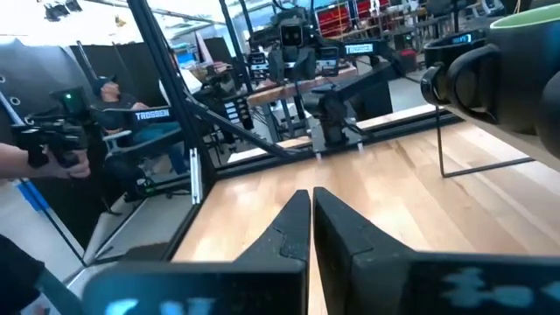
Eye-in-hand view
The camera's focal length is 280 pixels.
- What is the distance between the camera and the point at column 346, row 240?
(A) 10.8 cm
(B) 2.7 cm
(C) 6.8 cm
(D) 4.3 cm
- C
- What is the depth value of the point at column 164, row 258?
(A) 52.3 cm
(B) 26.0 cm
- A
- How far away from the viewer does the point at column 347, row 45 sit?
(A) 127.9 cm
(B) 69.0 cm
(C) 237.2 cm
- B
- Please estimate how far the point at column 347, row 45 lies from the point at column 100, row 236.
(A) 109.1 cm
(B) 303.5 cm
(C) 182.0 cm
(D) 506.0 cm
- B
